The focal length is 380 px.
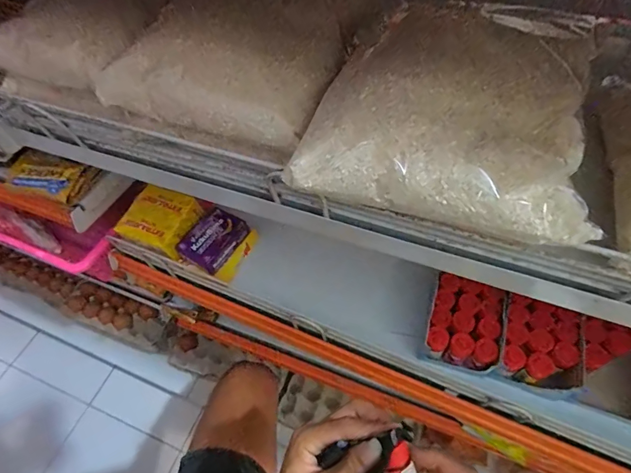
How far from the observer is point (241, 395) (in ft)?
2.002

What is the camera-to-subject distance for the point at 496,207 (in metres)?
0.189

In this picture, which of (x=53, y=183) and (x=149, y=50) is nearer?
(x=149, y=50)

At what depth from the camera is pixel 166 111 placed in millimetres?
273

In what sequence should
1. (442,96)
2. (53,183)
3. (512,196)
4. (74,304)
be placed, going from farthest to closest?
1. (74,304)
2. (53,183)
3. (442,96)
4. (512,196)

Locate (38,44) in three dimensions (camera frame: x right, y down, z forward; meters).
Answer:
(-0.223, -0.155, 0.309)

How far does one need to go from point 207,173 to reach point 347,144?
146mm

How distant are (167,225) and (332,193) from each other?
14.65 inches

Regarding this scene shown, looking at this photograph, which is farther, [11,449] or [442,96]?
[11,449]

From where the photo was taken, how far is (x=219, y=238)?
0.531 metres

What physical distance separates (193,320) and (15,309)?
86.5 cm

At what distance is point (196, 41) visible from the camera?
10.21 inches

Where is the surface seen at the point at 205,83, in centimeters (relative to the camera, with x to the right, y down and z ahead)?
(-7.4, -10.3, 25.7)

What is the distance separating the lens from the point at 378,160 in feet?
0.675

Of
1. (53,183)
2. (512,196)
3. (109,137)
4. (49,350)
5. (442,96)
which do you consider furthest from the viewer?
(49,350)

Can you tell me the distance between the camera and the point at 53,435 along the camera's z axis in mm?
1010

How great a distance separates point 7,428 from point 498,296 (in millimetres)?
1322

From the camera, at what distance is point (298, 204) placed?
0.967 ft

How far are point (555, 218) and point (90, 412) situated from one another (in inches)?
47.40

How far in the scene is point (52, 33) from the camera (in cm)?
30.0

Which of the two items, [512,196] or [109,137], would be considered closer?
[512,196]

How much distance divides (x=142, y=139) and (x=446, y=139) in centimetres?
23.4

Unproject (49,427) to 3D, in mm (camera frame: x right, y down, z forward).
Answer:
(-714, 514, 1031)
